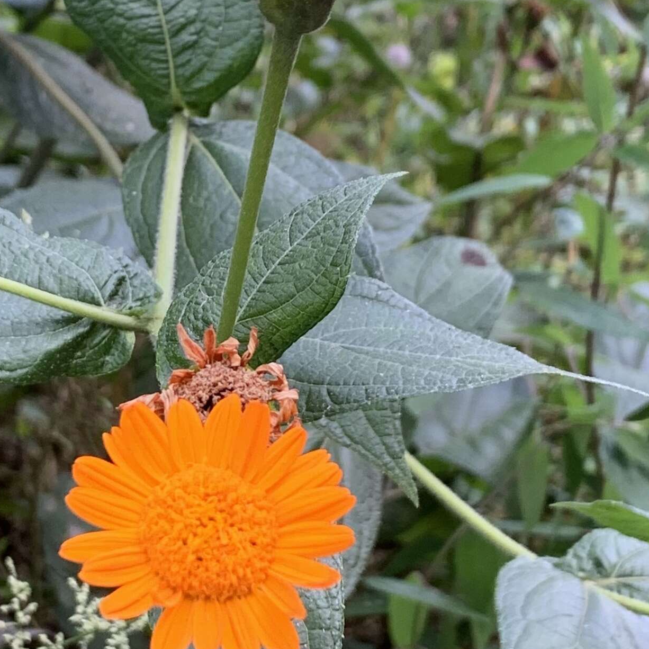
the orange flower at pixel 209,527 camera distance:
26.3 cm
range to the orange flower center disc at pixel 208,534:
26.1 cm
the point at 336,371 → the orange flower center disc at pixel 208,534 length:
5.2 cm
the point at 288,465 depth (from camera):
26.4 cm
the point at 90,490 depth from viewpoint:
27.0 cm
